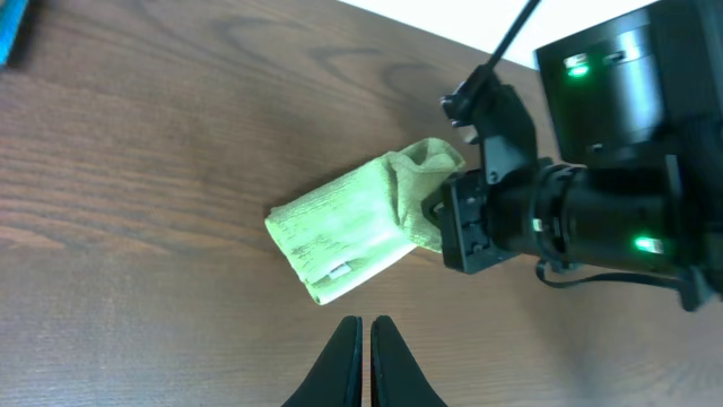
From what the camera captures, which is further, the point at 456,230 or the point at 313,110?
the point at 313,110

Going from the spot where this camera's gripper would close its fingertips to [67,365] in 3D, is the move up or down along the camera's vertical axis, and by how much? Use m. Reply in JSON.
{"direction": "down", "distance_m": 0.082}

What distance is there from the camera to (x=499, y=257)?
0.829 feet

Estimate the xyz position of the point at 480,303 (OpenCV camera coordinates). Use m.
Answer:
(0.139, 0.119, 0.438)

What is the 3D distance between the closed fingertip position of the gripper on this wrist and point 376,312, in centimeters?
29.3

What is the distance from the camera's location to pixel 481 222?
0.800 ft

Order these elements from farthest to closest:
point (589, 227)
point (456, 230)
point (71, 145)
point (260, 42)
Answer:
point (260, 42) → point (71, 145) → point (456, 230) → point (589, 227)

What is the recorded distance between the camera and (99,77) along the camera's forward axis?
0.329 metres

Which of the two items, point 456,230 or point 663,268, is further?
point 456,230

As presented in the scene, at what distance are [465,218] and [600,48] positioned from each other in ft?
0.402

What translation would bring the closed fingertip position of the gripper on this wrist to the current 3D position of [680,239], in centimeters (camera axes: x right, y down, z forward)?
(13.2, -1.9, 5.6)

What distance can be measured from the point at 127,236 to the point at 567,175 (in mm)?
325

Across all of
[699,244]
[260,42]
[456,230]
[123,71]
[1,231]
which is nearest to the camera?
[699,244]

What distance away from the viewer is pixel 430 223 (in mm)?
316

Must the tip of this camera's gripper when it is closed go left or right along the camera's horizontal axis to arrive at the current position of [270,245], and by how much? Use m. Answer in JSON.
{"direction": "left", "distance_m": 0.089}

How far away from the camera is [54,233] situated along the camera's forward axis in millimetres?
281

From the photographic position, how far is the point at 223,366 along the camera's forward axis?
0.303 meters

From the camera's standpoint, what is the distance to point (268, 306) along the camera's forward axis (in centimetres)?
33.3

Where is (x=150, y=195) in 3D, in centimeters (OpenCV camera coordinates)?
(-18.7, -0.8, 31.8)

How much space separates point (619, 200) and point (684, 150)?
0.031 m

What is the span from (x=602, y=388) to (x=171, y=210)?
56.5cm

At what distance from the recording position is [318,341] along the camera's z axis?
0.343 meters

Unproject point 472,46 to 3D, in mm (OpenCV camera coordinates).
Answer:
(174, -253, 586)

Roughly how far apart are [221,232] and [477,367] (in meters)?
0.310

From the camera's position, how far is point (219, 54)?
15.24 inches

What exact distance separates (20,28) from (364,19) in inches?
14.24

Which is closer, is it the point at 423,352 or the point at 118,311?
the point at 118,311
